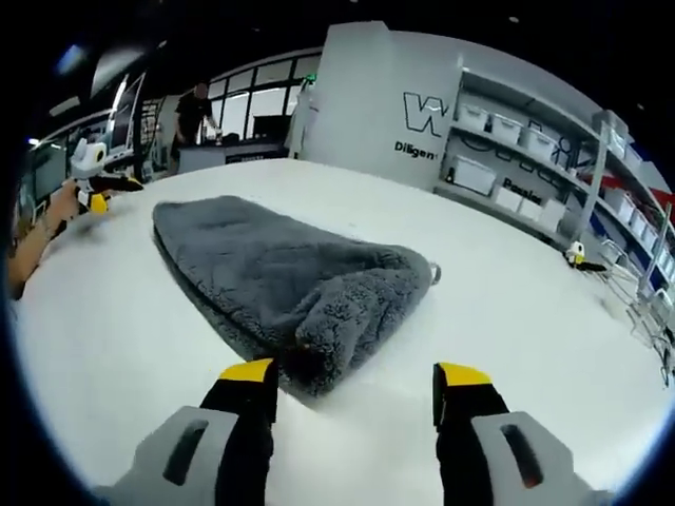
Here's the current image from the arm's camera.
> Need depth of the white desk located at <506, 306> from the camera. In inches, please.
9.7 in
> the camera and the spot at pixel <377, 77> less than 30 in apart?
Nope
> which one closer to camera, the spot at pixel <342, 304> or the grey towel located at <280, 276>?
The spot at pixel <342, 304>
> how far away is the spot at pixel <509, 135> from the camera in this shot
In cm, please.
133.9 cm
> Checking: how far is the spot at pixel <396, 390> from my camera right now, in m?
0.137 m
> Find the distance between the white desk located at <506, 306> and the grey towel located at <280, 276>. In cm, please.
28.3 cm
